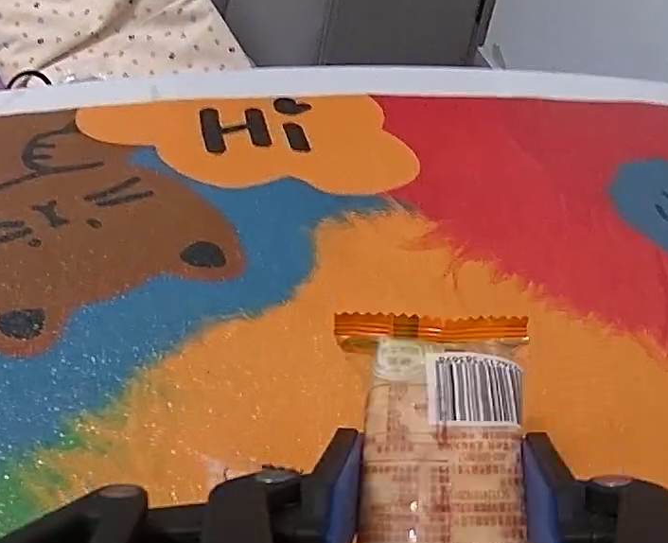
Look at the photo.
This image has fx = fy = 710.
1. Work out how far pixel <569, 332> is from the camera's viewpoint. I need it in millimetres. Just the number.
251
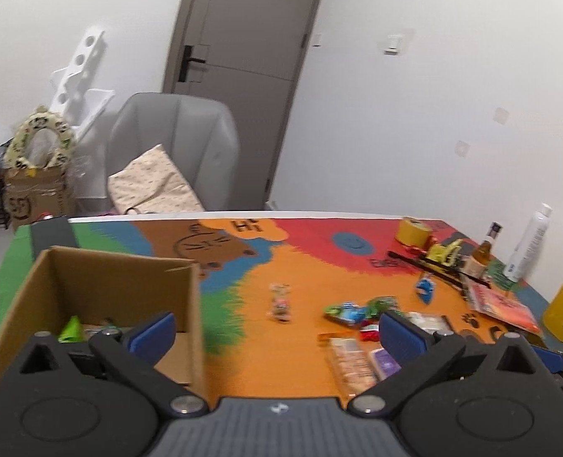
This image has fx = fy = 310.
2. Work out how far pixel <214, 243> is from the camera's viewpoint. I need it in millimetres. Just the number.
512
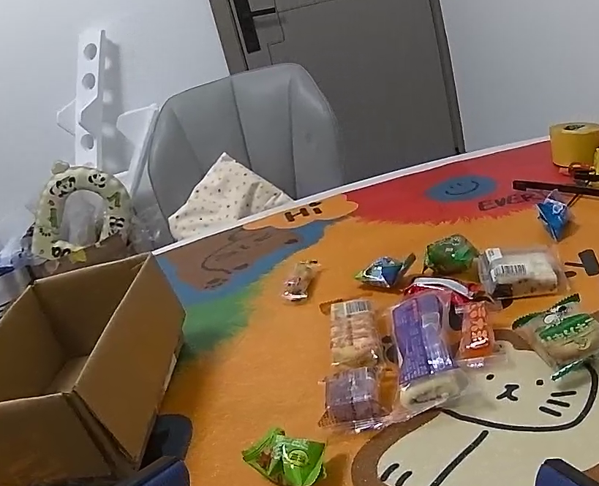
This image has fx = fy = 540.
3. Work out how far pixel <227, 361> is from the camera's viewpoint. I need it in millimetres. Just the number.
491
